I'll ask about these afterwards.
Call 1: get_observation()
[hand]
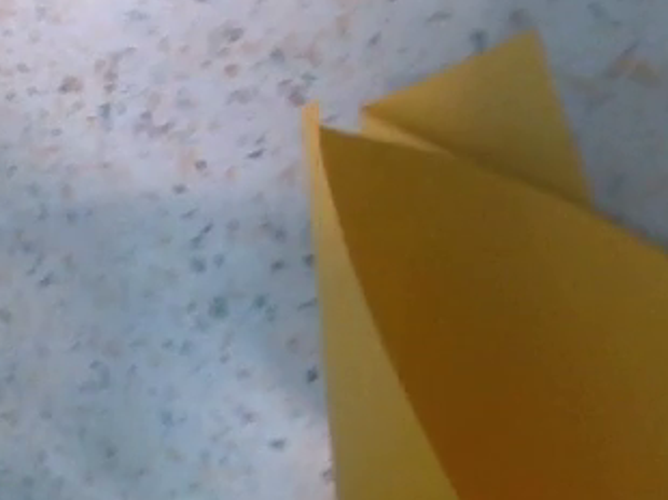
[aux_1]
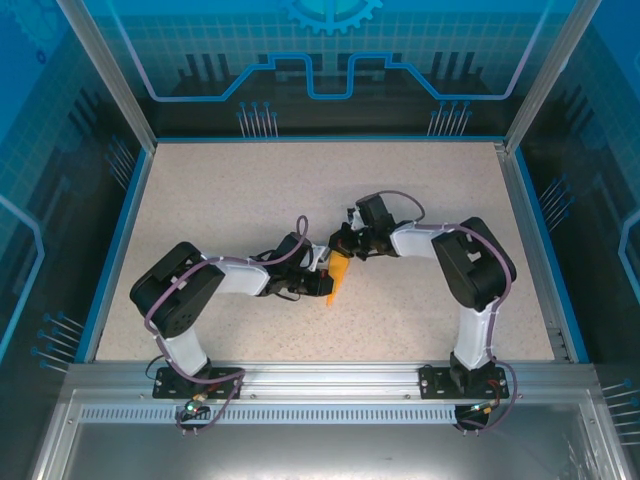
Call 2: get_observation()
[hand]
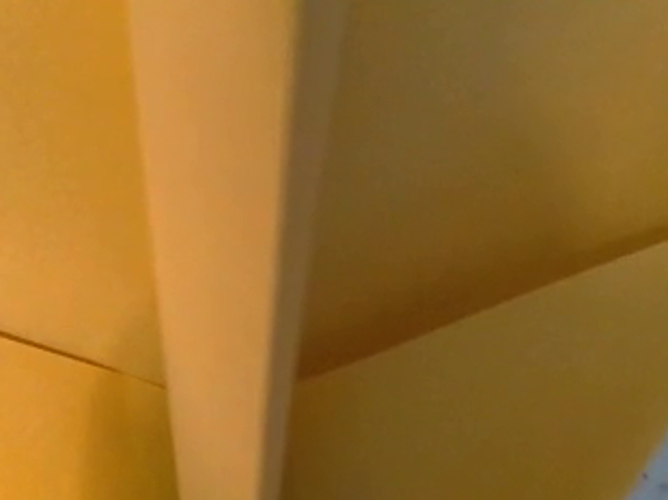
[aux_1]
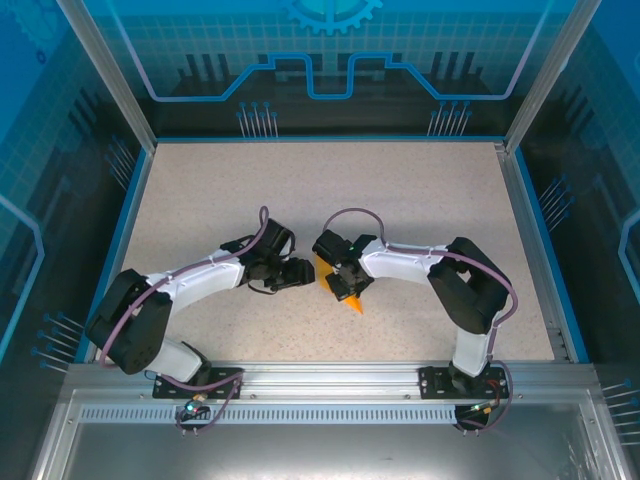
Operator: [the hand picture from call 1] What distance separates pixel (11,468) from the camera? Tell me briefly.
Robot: It's 182 millimetres away.
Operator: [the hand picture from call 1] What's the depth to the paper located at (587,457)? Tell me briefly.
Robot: Around 84 millimetres.
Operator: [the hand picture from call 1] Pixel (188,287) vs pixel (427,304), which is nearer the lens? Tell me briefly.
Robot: pixel (427,304)
